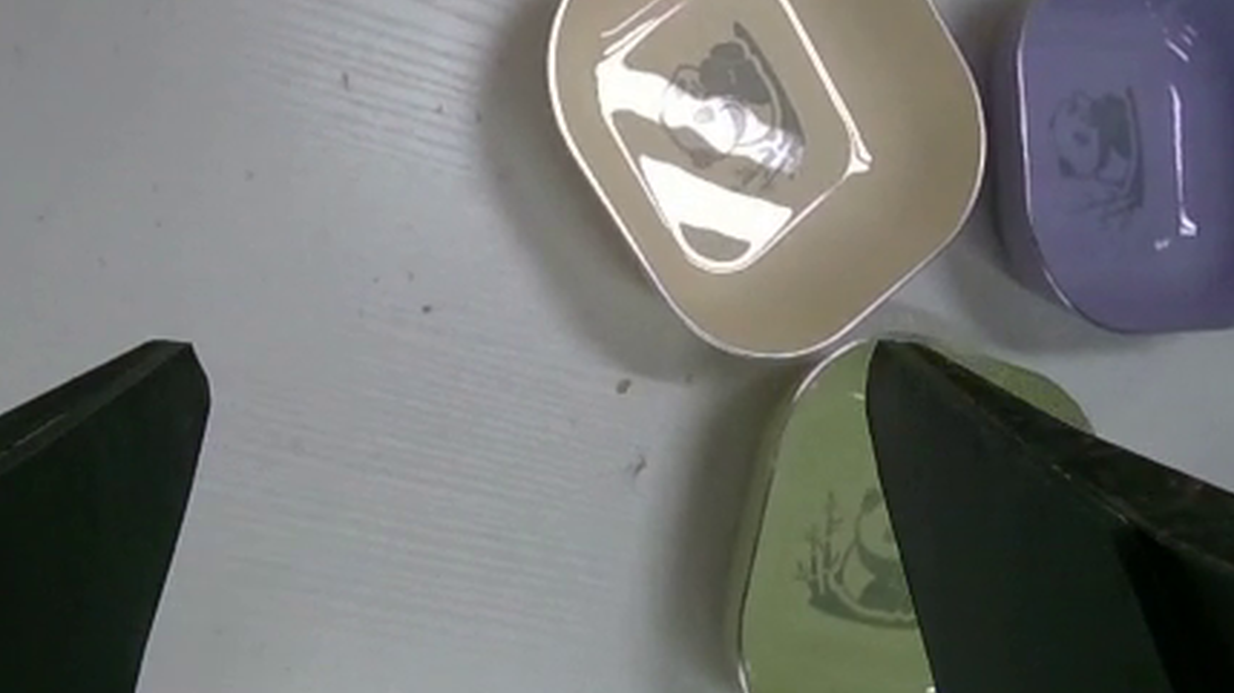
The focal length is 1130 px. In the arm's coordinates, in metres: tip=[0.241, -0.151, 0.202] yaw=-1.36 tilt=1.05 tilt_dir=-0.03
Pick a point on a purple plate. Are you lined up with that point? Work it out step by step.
Purple plate: pixel (1146, 153)
Spot straight below the gripper: (301, 369)
Error right in the image ≈ 0.338 m
Error up in the image ≈ 0.086 m
Image right, in the arm's axes = (cos(yaw), sin(yaw)) = (cos(-1.36), sin(-1.36)) = (0.209, -0.978)
Image up, in the arm's axes = (-sin(yaw), cos(yaw)) = (0.978, 0.209)
Move = error right × image right + error up × image up = 0.338 × (0.209, -0.978) + 0.086 × (0.978, 0.209) = (0.155, -0.313) m
New position = tip + move = (0.241, -0.151) + (0.155, -0.313) = (0.396, -0.464) m
Distance to move = √(0.155² + (-0.313)²) = 0.349 m
Lined up (within 0.02 m)? 0.349 ≥ 0.02, so no
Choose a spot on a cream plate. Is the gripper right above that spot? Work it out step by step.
Cream plate: pixel (769, 110)
Spot straight below the gripper: (301, 369)
Error right in the image ≈ 0.157 m
Error up in the image ≈ 0.089 m
Image right, in the arm's axes = (cos(yaw), sin(yaw)) = (cos(-1.36), sin(-1.36)) = (0.209, -0.978)
Image up, in the arm's axes = (-sin(yaw), cos(yaw)) = (0.978, 0.209)
Move = error right × image right + error up × image up = 0.157 × (0.209, -0.978) + 0.089 × (0.978, 0.209) = (0.120, -0.135) m
New position = tip + move = (0.241, -0.151) + (0.120, -0.135) = (0.361, -0.286) m
Distance to move = √(0.120² + (-0.135)²) = 0.181 m
Lined up (within 0.02 m)? 0.181 ≥ 0.02, so no
